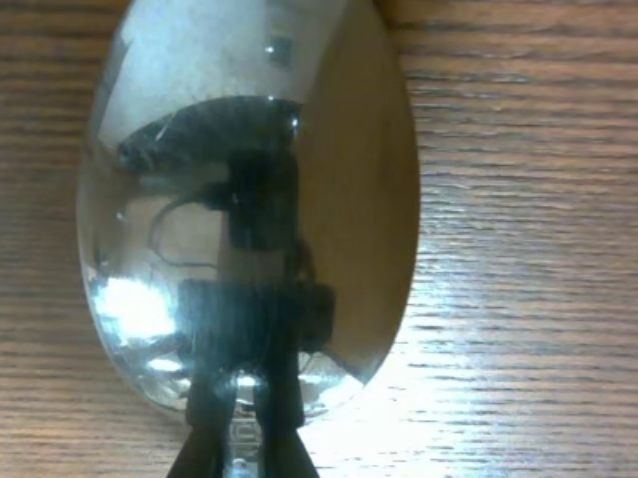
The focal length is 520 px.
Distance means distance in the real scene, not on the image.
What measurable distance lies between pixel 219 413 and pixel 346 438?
0.081 feet

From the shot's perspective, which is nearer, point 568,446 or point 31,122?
point 31,122

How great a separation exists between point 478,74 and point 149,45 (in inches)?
1.71

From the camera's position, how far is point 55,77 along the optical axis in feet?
0.210

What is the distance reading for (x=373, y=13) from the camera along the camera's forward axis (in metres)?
0.066

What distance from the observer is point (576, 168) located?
81mm

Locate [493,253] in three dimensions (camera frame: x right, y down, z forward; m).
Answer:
(0.026, 0.002, 0.085)

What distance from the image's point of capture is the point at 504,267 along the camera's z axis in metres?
0.086

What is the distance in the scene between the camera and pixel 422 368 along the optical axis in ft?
0.304

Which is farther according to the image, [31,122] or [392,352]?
[392,352]

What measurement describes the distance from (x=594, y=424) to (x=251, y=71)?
0.089 meters

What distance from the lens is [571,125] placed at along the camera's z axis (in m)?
0.078

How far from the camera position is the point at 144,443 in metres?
0.092

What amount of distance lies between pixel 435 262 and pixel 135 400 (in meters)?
0.056

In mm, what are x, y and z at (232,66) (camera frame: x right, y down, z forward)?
(-12, -23, 68)

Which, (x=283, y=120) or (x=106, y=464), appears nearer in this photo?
(x=283, y=120)

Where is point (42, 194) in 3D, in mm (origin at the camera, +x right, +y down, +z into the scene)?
(-40, -7, 70)

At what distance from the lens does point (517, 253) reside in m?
0.085

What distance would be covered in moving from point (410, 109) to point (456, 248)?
0.078 feet

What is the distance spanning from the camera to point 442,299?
0.286 feet
